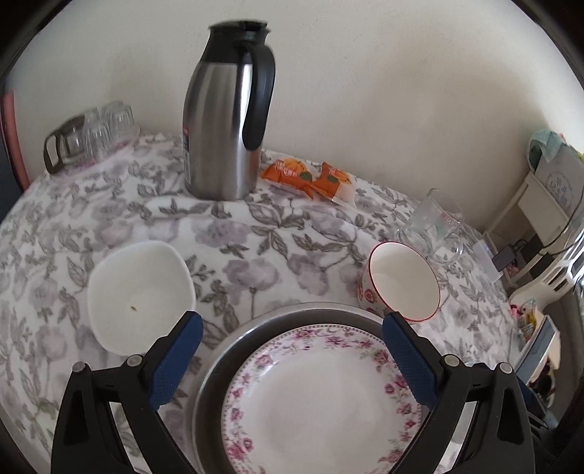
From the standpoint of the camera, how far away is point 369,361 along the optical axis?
0.195m

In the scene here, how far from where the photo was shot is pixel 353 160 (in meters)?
0.493

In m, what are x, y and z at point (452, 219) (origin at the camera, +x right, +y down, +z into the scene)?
(0.242, -0.047, 0.271)

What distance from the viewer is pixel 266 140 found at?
478 mm

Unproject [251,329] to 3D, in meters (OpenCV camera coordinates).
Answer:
(-0.033, 0.065, 0.175)

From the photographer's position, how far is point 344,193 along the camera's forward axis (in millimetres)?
367

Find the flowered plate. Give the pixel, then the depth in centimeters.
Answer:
(321, 397), 17.6 centimeters

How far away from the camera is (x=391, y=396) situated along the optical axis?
6.84 inches

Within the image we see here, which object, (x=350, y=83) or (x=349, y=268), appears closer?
(x=349, y=268)

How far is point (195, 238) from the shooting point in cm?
27.9

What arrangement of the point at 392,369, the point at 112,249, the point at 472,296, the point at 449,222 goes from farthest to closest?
1. the point at 472,296
2. the point at 449,222
3. the point at 112,249
4. the point at 392,369

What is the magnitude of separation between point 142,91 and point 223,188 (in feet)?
1.395

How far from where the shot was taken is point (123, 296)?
0.200 meters

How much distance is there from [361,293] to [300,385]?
5.20 inches

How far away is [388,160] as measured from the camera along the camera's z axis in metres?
0.478

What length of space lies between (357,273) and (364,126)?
0.338m

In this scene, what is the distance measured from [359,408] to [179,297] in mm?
222

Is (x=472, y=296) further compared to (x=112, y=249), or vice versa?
(x=472, y=296)
